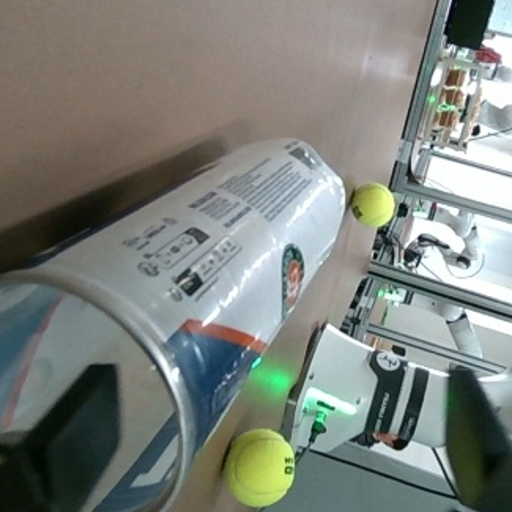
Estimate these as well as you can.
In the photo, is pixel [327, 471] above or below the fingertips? Below.
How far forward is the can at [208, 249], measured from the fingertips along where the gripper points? ~1.2 inches.
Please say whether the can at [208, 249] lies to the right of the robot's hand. No.
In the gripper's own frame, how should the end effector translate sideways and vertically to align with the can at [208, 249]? Left: 1.0 inches and up: 1.5 inches.
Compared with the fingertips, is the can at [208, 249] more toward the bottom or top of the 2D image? Top.
